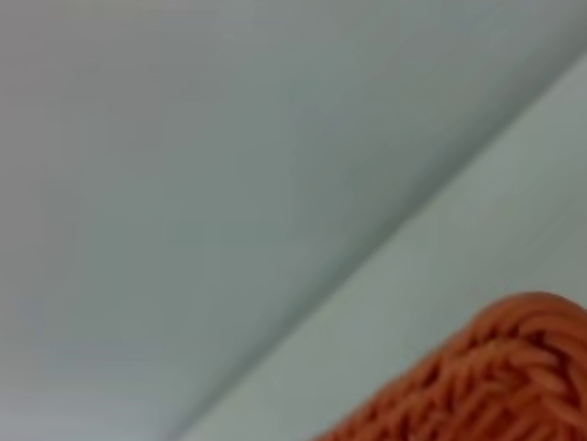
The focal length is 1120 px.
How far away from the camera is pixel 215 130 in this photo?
1.336ft

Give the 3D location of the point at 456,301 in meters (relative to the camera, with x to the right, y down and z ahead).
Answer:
(0.060, 0.029, 0.407)

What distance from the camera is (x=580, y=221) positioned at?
35.7cm

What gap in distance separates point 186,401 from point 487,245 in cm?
23.8

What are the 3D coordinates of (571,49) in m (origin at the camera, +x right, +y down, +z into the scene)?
(0.096, -0.060, 0.389)

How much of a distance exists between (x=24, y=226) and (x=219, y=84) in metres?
0.10

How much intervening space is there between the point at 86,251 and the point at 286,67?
12.6cm

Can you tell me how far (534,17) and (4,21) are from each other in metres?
0.17

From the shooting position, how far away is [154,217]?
17.54 inches

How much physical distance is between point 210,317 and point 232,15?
190 mm

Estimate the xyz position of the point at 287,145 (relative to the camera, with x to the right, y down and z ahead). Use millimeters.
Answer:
(-2, -27, 418)

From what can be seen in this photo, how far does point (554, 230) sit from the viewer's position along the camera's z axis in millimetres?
367

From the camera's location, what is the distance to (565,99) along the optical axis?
0.38 meters

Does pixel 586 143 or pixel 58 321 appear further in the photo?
pixel 58 321

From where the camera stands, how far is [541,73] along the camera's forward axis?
0.40 m

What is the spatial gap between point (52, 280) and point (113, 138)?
9.6 centimetres

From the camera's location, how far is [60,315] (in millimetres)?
497

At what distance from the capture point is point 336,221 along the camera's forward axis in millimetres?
464

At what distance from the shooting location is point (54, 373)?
0.54 meters
